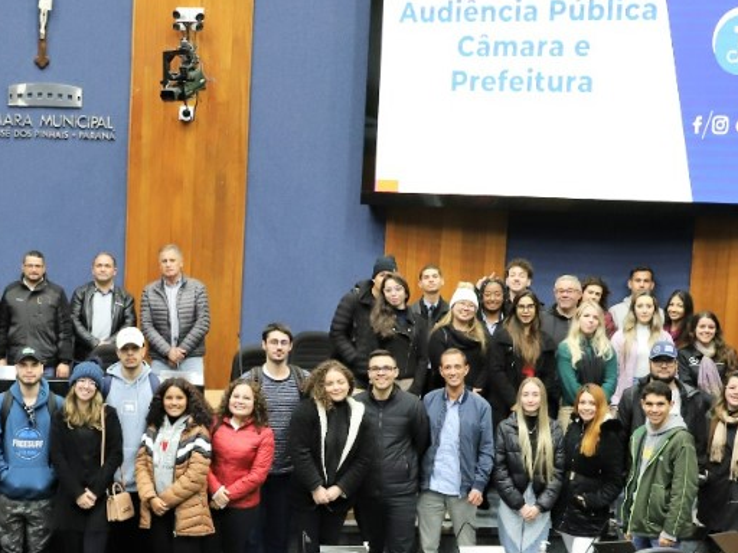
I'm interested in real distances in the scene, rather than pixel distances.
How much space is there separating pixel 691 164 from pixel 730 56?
789mm

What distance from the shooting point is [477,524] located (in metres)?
10.1

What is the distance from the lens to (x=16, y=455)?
8261mm

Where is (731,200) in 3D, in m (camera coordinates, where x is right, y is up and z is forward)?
(2.54, 0.52, 11.02)

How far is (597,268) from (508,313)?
1.98m

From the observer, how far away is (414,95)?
446 inches

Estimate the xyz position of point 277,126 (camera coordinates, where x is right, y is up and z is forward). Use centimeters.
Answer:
(-72, 117, 1153)

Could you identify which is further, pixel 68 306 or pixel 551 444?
pixel 68 306

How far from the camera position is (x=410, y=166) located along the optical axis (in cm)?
1137

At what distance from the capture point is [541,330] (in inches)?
381

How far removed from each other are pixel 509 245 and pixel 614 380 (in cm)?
217

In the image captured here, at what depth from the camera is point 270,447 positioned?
8.32m

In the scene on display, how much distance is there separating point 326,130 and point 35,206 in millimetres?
2338

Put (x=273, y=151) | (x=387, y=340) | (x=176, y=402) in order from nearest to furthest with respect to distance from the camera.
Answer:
(x=176, y=402) → (x=387, y=340) → (x=273, y=151)

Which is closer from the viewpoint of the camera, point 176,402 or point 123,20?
point 176,402

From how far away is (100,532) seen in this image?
8283mm

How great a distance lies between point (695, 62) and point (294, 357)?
3532 mm

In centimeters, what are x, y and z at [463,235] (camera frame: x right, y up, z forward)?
(71, 31, 1162)

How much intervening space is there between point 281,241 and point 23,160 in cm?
211

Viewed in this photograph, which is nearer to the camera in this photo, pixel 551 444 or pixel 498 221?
pixel 551 444

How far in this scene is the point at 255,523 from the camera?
338 inches

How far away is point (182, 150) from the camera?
1143cm

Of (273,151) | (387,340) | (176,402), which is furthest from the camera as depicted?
(273,151)
